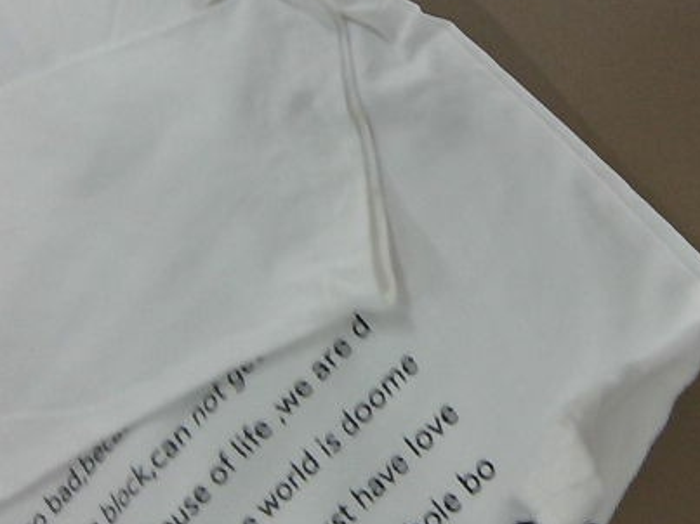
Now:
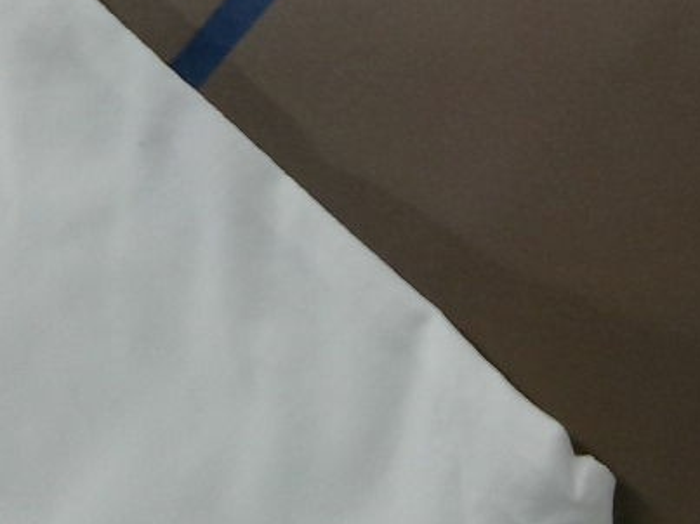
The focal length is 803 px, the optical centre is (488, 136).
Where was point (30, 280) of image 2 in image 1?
out of view
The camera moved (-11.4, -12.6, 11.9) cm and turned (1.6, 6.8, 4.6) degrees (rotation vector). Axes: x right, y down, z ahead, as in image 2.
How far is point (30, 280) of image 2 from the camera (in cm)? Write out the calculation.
Match in image 1: out of view, so can't triangulate
Depth by eye ≈ 20.1 cm
